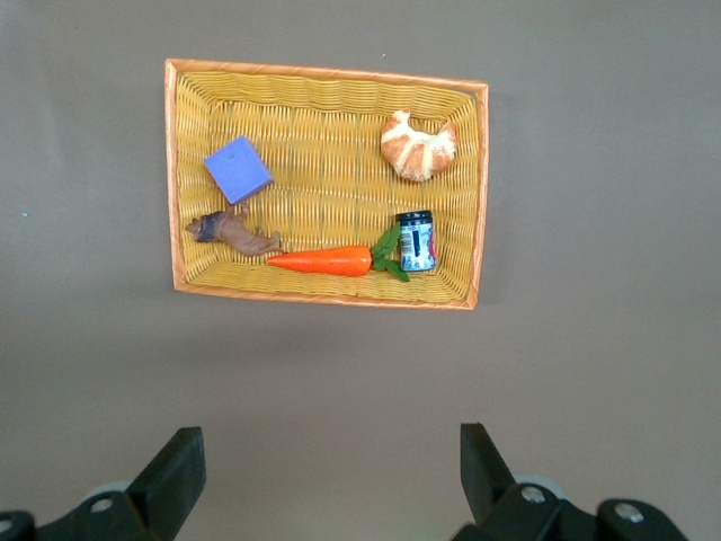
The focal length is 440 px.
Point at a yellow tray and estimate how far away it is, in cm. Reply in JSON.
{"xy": [313, 121], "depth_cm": 59.3}
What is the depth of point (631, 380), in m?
0.656
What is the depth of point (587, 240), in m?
0.625
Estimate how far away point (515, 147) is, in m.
0.604
